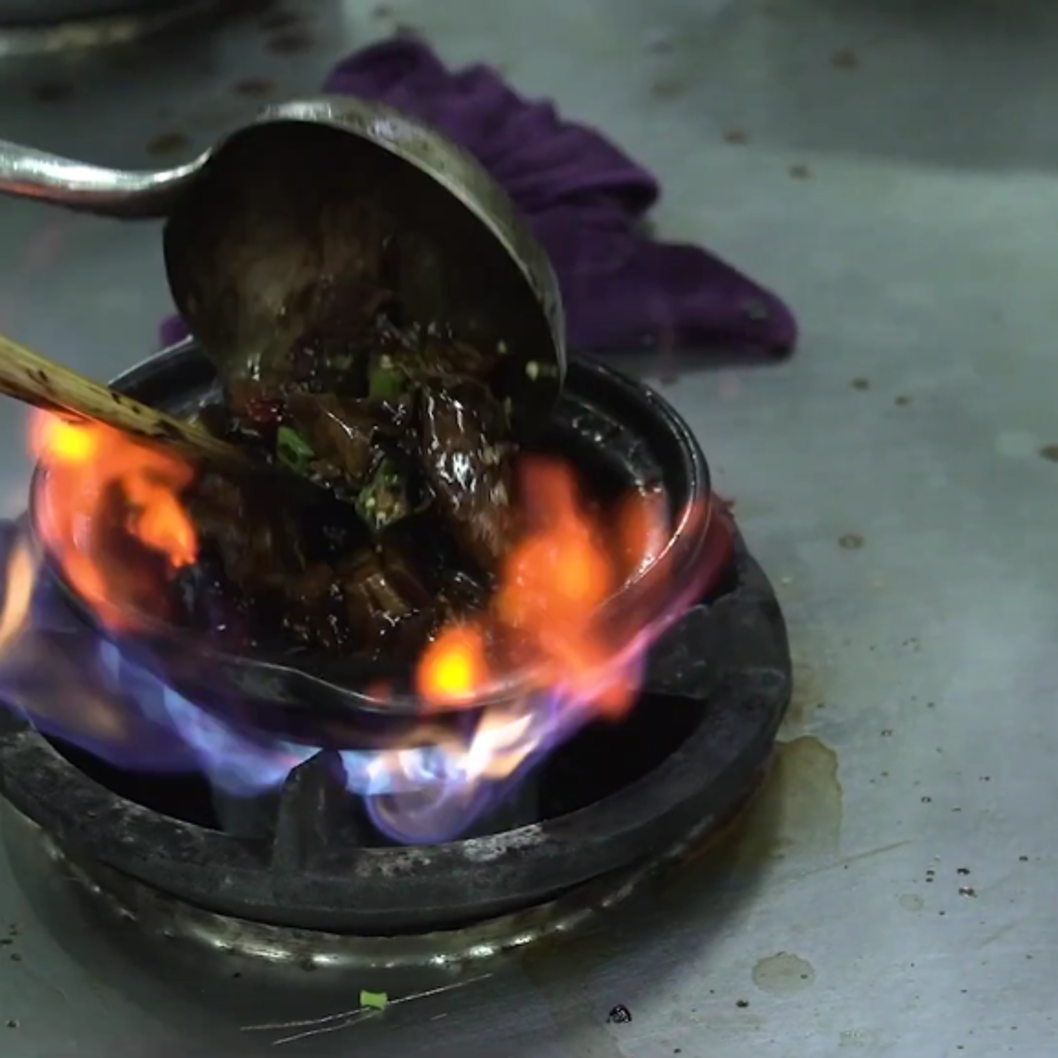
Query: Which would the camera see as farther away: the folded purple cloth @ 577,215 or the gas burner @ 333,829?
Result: The folded purple cloth.
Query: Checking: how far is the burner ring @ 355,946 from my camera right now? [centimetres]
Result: 74.1 centimetres.
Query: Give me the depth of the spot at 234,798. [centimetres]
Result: 77.4 centimetres.
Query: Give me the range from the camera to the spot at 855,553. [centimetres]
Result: 85.7 centimetres.
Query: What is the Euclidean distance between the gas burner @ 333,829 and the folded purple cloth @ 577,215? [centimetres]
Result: 32.9 centimetres.
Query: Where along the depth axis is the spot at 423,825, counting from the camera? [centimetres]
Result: 74.1 centimetres.
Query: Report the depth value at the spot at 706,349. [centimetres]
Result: 95.4 centimetres.
